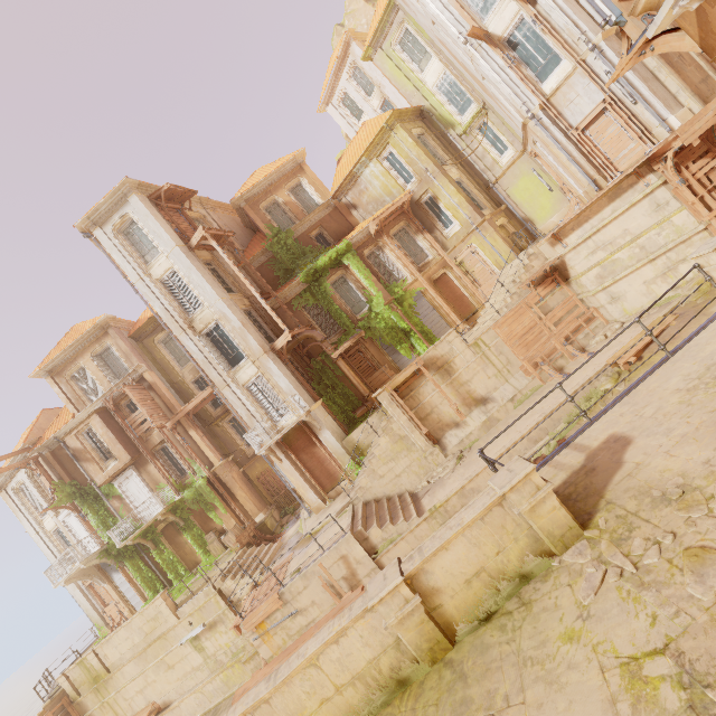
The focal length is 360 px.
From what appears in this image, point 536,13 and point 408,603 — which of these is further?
point 536,13

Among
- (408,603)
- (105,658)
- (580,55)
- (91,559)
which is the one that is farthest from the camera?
(91,559)

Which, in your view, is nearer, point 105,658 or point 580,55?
point 580,55

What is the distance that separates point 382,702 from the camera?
4.79 meters

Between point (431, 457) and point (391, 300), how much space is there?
10052 mm

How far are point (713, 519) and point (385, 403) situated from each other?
12924 millimetres

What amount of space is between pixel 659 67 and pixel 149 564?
119 ft

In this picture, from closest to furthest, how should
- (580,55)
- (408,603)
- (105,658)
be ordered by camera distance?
(408,603)
(580,55)
(105,658)

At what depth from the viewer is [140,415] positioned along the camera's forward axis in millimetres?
23594

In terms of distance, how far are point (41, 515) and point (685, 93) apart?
41233 mm

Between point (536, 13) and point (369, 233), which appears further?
point (369, 233)

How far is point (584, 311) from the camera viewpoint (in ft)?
55.5

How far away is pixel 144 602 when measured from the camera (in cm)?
2250

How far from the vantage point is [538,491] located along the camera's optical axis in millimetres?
4945

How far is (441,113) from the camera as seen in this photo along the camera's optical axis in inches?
908

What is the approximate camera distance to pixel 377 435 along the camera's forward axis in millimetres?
17641

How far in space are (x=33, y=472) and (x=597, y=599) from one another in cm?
3239

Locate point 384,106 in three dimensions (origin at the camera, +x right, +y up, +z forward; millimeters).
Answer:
(2251, 21507, 30656)

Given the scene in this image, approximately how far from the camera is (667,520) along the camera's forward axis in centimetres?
423

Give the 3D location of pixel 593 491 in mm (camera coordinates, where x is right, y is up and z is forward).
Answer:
(3600, -2044, 5473)

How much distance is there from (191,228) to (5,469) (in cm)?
1833

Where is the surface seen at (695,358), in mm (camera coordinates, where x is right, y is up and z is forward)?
(6109, -10, 6484)

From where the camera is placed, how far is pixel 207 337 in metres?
20.1
